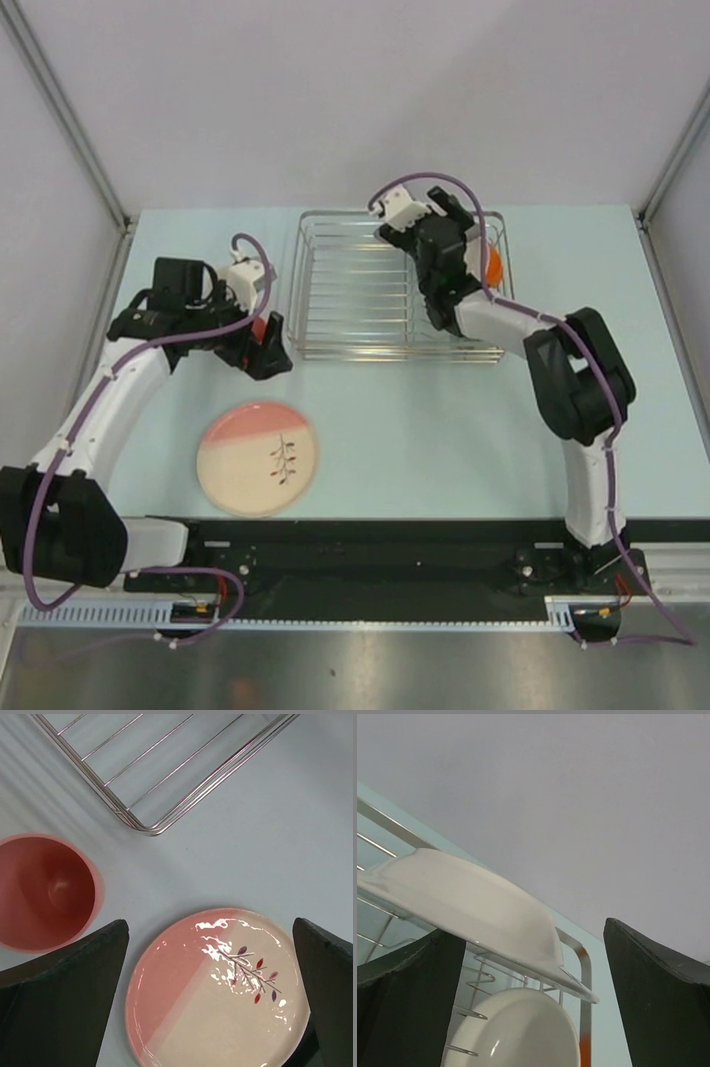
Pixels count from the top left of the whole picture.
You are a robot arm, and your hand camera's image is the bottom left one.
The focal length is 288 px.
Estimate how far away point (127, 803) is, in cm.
29.3
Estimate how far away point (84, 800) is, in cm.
28.4
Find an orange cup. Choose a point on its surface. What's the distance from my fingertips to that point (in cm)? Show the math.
Where the fingertips would meet: pixel (209, 926), depth ≈ 14.9 cm
Orange cup: pixel (34, 890), depth ≈ 25.4 cm
Ahead = object depth − fingertip depth = 25.4 − 14.9 = 10.5 cm
Right of the fingertips ≈ -15.7 cm
Down from the fingertips ≈ -1.9 cm
Straight-line distance = √(ahead² + right² + down²) = √(10.5² + (-15.7)² + (-1.9)²) = 19.0 cm
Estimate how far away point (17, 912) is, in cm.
22.0
